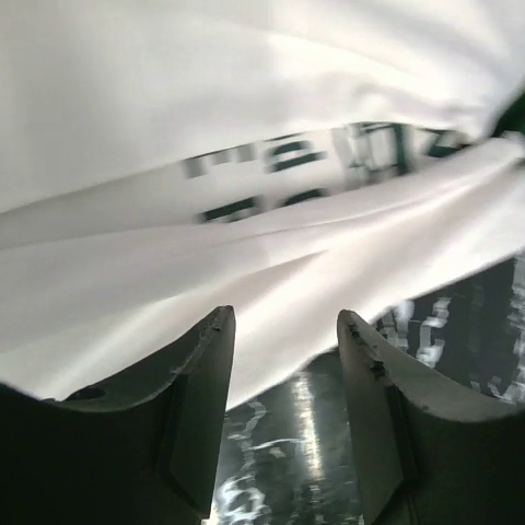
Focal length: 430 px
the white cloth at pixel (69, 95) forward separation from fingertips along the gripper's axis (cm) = 6.0
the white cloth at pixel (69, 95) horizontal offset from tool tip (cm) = left by 7.7
